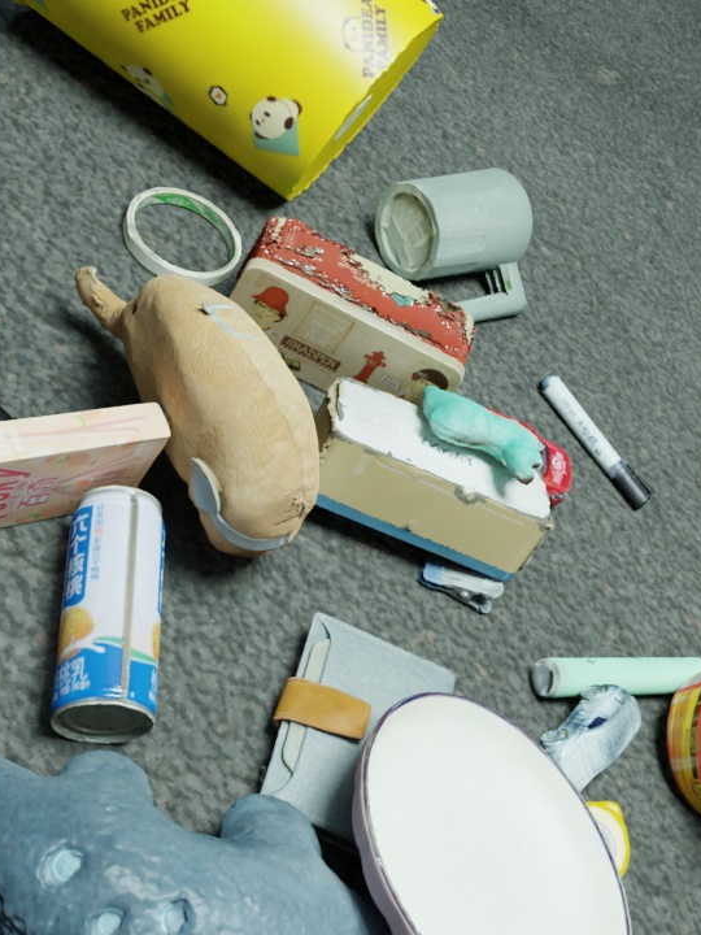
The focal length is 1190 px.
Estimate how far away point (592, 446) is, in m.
0.948
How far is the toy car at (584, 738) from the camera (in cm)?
76.7
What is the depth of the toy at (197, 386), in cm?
71.2
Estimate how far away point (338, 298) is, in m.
0.806
